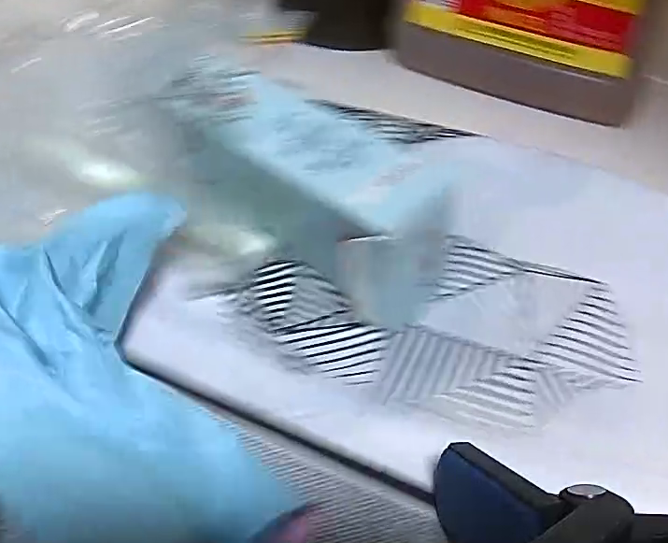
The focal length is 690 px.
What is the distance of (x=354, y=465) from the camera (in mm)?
154

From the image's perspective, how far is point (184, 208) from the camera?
0.21 meters

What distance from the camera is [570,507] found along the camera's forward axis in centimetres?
9.5

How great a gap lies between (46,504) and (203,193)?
0.383 feet

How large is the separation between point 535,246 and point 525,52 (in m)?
0.16

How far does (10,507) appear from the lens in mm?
112

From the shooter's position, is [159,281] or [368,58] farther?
[368,58]

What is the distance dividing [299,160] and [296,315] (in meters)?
0.04

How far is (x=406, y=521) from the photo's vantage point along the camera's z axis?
143 mm

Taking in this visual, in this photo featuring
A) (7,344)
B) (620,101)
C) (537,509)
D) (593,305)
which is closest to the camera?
(537,509)

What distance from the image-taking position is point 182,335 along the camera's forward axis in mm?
181

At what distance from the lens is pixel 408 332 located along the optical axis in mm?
185

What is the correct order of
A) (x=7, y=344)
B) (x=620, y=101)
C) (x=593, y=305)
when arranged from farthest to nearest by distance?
1. (x=620, y=101)
2. (x=593, y=305)
3. (x=7, y=344)

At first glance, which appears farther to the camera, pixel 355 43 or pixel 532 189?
pixel 355 43

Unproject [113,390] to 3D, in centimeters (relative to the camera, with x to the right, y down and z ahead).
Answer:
(-4.3, 2.4, 13.3)

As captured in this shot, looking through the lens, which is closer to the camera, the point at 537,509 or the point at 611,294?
the point at 537,509

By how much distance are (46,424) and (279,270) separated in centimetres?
9.2

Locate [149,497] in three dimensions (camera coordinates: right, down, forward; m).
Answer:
(-0.031, 0.040, 0.116)

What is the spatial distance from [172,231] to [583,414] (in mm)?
126

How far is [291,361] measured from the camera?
6.96 inches

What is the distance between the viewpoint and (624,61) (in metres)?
0.31

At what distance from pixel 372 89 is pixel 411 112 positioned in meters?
0.03

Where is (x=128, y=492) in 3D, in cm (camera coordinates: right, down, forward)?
(-3.5, 3.9, 11.6)
